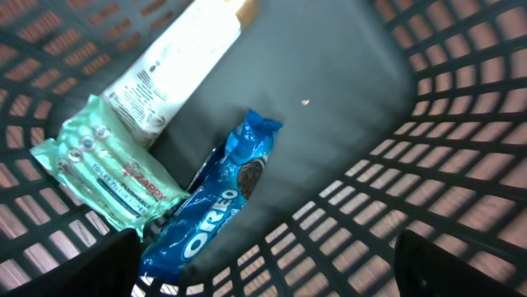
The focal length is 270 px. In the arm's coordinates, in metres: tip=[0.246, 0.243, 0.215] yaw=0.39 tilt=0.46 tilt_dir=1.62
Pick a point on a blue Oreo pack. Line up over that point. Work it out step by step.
Blue Oreo pack: at (216, 201)
Going straight down, the gripper lands at: (235, 180)
Offset right in the picture ≈ -0.018 m
Offset up in the picture ≈ -0.021 m
Picture right, in the arm's axes = (cos(yaw), sin(yaw)) = (cos(0.39), sin(0.39)) = (0.925, 0.380)
Picture up, in the arm's axes = (-sin(yaw), cos(yaw)) = (-0.380, 0.925)
Move = offset right × picture right + offset up × picture up = -0.018 × (0.925, 0.380) + (-0.021) × (-0.380, 0.925) = (-0.009, -0.026) m
New position = tip + move = (0.246, 0.243) + (-0.009, -0.026) = (0.237, 0.217) m
Distance to move = √((-0.009)² + (-0.026)²) = 0.028 m
Lined up already (within 0.02 m)? 0.028 ≥ 0.02, so no
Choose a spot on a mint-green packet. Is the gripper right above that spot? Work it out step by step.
Mint-green packet: at (94, 159)
Going straight down, the gripper lands at: (235, 180)
Offset right in the picture ≈ -0.123 m
Offset up in the picture ≈ 0.021 m
Picture right, in the arm's axes = (cos(yaw), sin(yaw)) = (cos(0.39), sin(0.39)) = (0.925, 0.380)
Picture up, in the arm's axes = (-sin(yaw), cos(yaw)) = (-0.380, 0.925)
Move = offset right × picture right + offset up × picture up = -0.123 × (0.925, 0.380) + 0.021 × (-0.380, 0.925) = (-0.122, -0.027) m
New position = tip + move = (0.246, 0.243) + (-0.122, -0.027) = (0.124, 0.216) m
Distance to move = √((-0.122)² + (-0.027)²) = 0.125 m
Lined up (within 0.02 m)? 0.125 ≥ 0.02, so no
